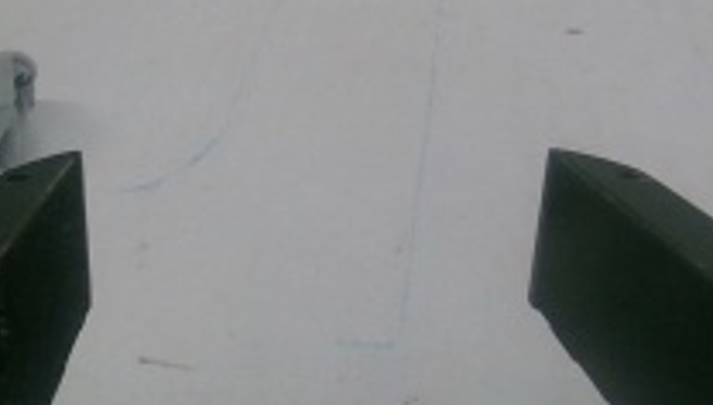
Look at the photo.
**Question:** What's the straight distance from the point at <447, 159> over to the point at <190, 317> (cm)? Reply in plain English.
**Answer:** Roughly 9.5 centimeters in a straight line.

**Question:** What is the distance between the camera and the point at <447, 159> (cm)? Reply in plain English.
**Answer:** The point at <447, 159> sits about 24.2 centimeters away.

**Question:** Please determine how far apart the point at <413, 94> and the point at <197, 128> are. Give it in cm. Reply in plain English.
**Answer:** My estimate is 7.9 centimeters.

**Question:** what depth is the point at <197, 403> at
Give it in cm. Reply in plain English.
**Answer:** 18.3 centimeters, roughly.

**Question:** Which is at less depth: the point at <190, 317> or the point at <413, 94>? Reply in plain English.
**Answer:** It's the point at <190, 317>.

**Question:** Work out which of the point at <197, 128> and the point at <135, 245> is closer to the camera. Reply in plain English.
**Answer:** The point at <135, 245> sits closer.

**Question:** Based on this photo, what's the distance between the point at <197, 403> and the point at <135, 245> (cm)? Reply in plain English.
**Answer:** Close to 6.2 centimeters.

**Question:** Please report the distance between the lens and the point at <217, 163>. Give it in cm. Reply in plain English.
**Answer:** Roughly 25.1 centimeters from the viewpoint.

